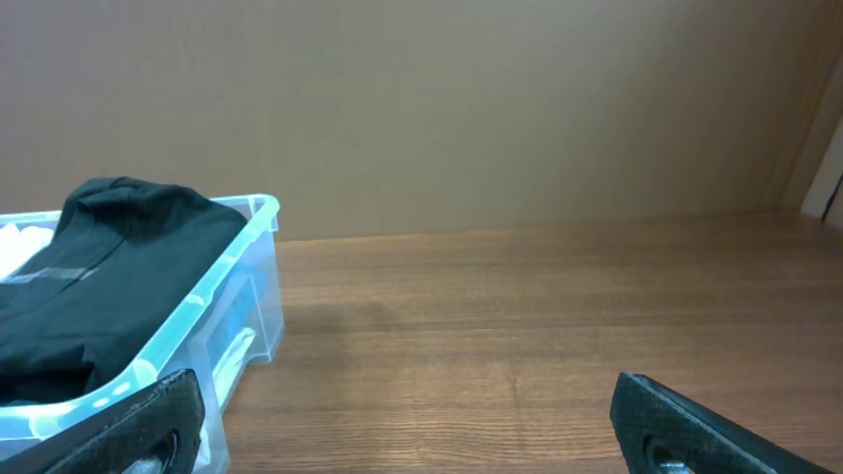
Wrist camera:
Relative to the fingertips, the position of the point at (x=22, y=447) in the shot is lower.
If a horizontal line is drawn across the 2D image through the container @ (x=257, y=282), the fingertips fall below it.
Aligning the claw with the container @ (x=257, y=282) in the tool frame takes 14.3 centimeters to the left and 12.3 centimeters down.
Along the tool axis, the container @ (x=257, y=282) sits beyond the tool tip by 25.2 centimeters.
